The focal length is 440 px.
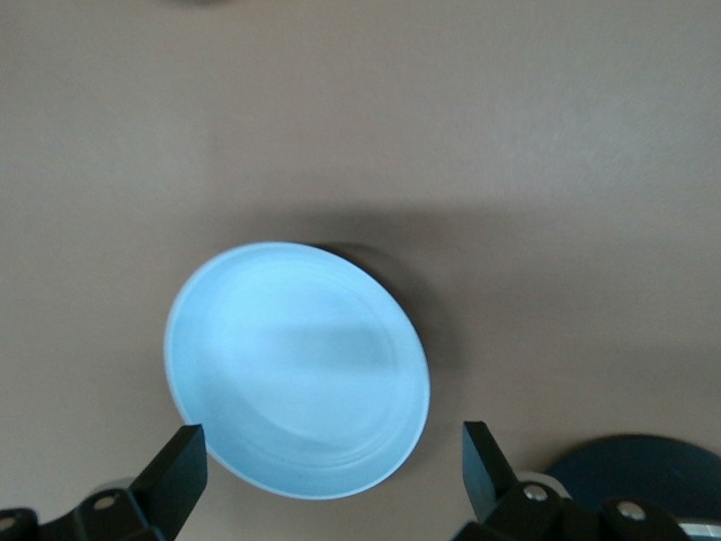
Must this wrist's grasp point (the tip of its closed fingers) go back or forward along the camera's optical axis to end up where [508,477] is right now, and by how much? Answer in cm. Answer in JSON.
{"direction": "back", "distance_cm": 5.0}

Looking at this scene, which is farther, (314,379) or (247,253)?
(314,379)

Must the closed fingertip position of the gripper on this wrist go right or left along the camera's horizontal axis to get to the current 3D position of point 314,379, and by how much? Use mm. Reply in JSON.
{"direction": "left", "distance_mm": 26}

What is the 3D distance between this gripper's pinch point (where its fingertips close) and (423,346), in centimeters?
15.1

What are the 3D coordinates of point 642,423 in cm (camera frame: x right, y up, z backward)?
(17.7, -9.6, -27.4)

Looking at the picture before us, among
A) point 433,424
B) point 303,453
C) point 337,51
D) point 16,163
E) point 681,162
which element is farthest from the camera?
point 16,163

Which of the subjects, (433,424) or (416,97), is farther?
(433,424)

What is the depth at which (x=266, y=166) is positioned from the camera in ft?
1.014

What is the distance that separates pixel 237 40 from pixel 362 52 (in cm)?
9.0

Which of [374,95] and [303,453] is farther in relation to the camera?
[303,453]

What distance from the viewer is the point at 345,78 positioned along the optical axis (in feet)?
0.927

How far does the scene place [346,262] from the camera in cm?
28.9

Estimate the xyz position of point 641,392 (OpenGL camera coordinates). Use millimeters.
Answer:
(174, -76, -271)

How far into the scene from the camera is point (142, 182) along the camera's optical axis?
1.108 feet

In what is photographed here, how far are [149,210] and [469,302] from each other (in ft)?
0.832

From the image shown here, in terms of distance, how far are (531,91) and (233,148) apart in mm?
201

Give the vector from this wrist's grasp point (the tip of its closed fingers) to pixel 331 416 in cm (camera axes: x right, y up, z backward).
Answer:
(-1.3, -5.0, -16.7)

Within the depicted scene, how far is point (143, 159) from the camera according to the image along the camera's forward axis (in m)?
0.334

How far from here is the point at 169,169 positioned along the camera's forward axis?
33.0cm

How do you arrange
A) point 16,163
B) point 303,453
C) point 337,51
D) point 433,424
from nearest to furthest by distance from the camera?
1. point 337,51
2. point 433,424
3. point 303,453
4. point 16,163

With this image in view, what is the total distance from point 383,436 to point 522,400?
100 millimetres

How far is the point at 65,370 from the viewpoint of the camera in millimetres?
395

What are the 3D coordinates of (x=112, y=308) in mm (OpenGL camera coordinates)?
(-214, -31, -368)

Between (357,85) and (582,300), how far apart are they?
0.198 meters

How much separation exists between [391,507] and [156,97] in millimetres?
358

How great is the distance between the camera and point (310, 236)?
12.25 inches

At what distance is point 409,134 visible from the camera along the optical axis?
27.9 centimetres
